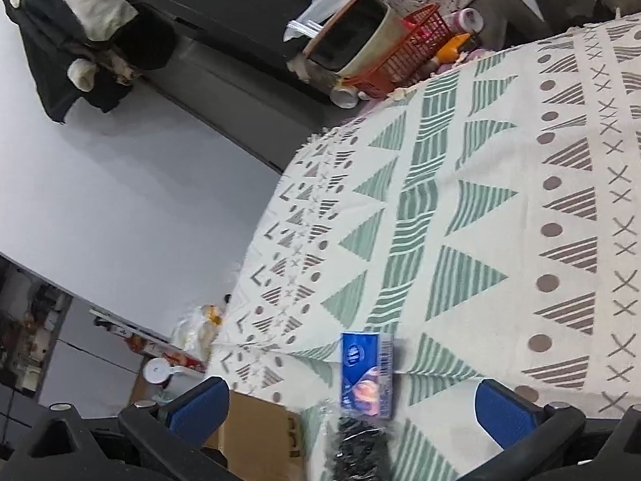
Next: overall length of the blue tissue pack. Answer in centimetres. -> Best guess, 6.9 cm.
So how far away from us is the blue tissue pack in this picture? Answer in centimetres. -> 31.7 cm, roughly.
